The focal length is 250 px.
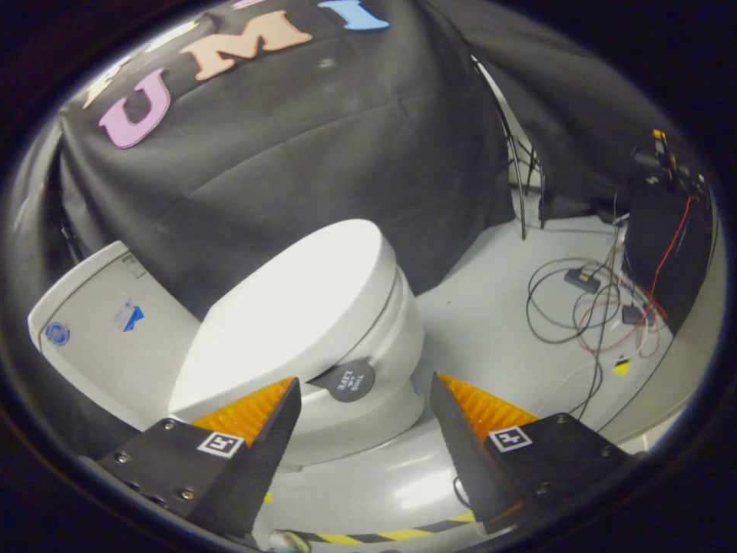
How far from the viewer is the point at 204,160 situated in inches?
21.71

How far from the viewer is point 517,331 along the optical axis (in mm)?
630

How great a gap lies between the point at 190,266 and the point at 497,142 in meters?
1.220

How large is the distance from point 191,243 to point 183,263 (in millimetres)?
88

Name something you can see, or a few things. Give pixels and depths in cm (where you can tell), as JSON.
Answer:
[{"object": "dark box", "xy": [667, 246]}, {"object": "tank", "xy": [107, 330]}, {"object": "bowl", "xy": [375, 384]}, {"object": "toilet lid", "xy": [291, 315]}, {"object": "grey floor", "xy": [483, 322], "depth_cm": 71.9}]

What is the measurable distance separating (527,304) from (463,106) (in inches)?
30.91

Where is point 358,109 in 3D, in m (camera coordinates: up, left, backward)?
(0.560, 0.029, -0.579)

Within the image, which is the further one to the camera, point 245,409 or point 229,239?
point 229,239

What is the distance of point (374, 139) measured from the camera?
0.632m

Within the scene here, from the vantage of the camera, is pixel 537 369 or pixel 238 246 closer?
pixel 537 369

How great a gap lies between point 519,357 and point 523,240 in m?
0.653

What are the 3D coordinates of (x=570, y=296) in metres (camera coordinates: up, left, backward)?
(-0.066, -0.644, -0.613)

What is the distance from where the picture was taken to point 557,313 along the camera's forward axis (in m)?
0.597

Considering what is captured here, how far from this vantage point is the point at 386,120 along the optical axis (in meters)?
0.605

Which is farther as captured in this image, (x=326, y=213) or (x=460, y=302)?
(x=460, y=302)

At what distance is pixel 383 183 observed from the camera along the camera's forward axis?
2.326 ft

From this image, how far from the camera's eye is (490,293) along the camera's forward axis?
80.8cm

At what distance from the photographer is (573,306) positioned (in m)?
0.579
